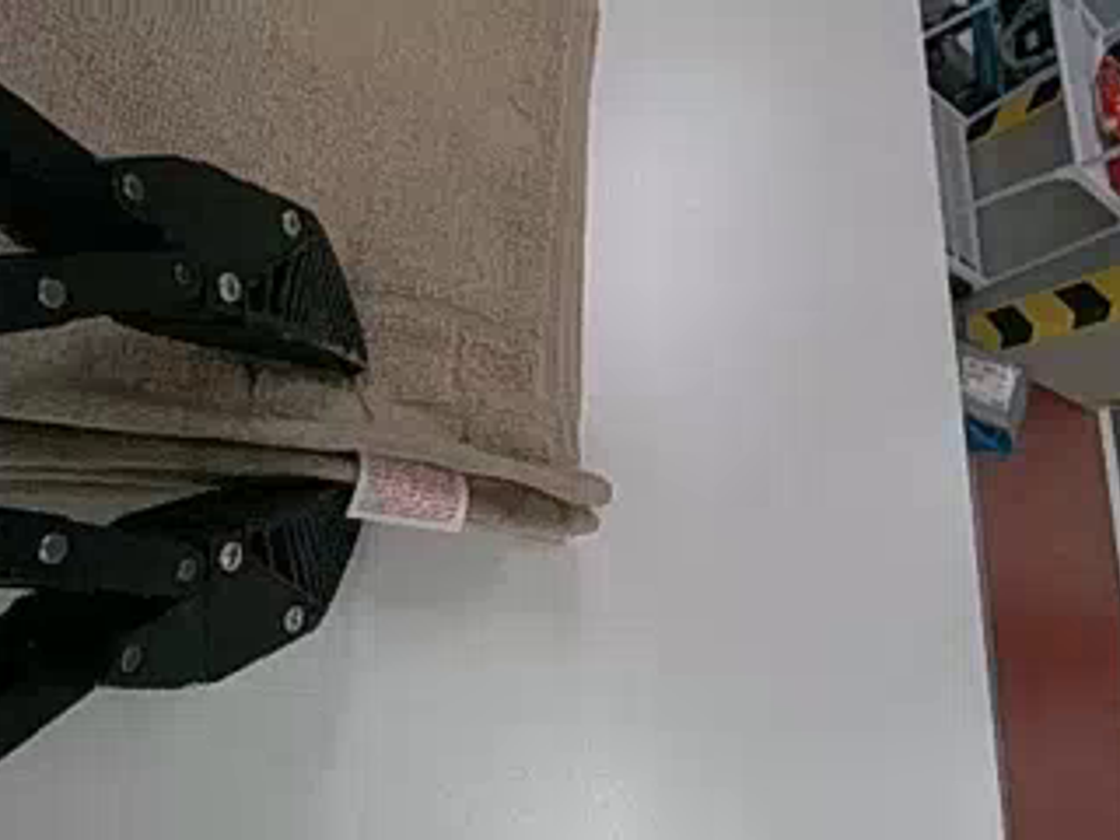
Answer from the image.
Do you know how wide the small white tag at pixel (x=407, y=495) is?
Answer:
Probably around 18 millimeters.
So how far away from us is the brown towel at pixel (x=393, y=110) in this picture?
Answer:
Close to 246 millimeters.
